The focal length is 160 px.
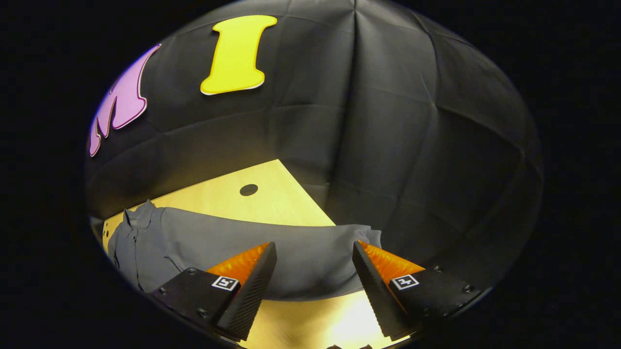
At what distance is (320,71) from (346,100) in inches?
6.06

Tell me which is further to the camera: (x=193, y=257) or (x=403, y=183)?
(x=403, y=183)

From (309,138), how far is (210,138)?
337 mm

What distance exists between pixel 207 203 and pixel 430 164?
2.254 ft

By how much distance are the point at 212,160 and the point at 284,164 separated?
25.6 centimetres

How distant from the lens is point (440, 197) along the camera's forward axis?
1.250 ft

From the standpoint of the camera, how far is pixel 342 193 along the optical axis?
59.0 cm

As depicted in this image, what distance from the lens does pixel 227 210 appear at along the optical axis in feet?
1.093

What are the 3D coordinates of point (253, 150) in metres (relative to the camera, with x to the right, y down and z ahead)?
(-0.191, -0.101, 0.475)

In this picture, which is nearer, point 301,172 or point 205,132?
point 205,132

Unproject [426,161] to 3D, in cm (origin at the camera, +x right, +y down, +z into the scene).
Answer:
(37.2, -6.2, 40.5)

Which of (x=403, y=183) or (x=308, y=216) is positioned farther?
(x=403, y=183)

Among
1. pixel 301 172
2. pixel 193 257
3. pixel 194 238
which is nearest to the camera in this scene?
pixel 193 257

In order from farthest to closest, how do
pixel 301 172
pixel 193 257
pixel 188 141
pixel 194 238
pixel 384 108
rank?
pixel 301 172, pixel 384 108, pixel 188 141, pixel 194 238, pixel 193 257

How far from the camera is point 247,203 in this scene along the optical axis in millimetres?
351

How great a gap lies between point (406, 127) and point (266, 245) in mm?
520

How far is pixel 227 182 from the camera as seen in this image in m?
0.423

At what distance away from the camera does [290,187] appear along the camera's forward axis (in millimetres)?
404

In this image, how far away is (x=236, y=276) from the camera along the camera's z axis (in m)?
0.076

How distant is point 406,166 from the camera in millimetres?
442

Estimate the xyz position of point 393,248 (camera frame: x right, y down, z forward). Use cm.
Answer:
(32.5, 31.5, 49.8)

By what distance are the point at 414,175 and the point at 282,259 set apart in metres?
0.468

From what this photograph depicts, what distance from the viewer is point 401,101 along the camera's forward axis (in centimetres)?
39.3
